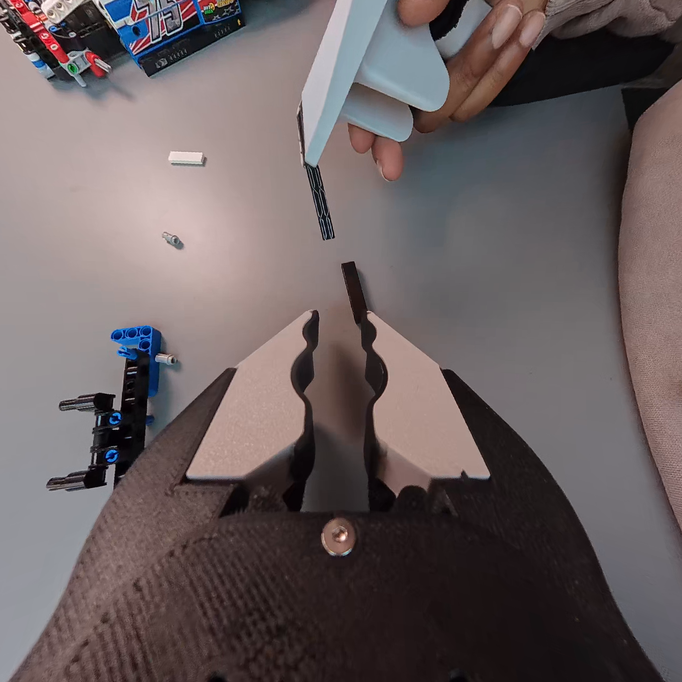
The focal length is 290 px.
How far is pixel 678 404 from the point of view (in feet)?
0.428

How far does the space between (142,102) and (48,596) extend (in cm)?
32.0

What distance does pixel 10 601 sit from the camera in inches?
5.16

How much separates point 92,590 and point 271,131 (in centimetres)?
25.8

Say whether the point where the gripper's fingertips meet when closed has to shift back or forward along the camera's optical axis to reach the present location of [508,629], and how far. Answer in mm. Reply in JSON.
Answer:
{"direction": "back", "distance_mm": 112}

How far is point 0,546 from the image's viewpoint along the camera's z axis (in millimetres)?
138

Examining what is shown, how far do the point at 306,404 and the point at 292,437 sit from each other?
0.038 feet

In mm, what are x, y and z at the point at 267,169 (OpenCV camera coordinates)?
(-52, -121, 203)

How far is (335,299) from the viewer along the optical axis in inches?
6.80

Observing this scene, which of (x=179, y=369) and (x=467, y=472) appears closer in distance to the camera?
(x=467, y=472)

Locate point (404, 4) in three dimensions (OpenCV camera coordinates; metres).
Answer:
(0.024, -0.128, 0.109)

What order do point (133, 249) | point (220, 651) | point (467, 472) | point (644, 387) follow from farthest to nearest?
1. point (133, 249)
2. point (644, 387)
3. point (467, 472)
4. point (220, 651)

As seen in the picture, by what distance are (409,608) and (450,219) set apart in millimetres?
197

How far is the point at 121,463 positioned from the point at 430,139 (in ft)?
0.893

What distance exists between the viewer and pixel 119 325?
0.559ft

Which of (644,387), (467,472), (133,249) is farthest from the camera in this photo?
(133,249)

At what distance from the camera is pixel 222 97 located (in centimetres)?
22.5

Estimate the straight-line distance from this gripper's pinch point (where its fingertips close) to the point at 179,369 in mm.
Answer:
97

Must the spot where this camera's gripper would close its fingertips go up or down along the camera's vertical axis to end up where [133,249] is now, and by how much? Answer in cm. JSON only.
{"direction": "up", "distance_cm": 4.5}

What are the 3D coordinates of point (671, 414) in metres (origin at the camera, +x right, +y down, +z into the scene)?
(0.153, 0.034, 0.132)

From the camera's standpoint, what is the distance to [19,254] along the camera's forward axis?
18.6 centimetres

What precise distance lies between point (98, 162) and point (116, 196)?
0.122 feet

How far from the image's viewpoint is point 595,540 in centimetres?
13.2

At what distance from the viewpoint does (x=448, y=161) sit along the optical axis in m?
0.201

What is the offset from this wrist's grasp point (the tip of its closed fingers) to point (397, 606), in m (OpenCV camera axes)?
(0.008, 0.054, -0.110)

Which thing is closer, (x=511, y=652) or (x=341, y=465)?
(x=511, y=652)

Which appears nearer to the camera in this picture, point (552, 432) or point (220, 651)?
point (220, 651)
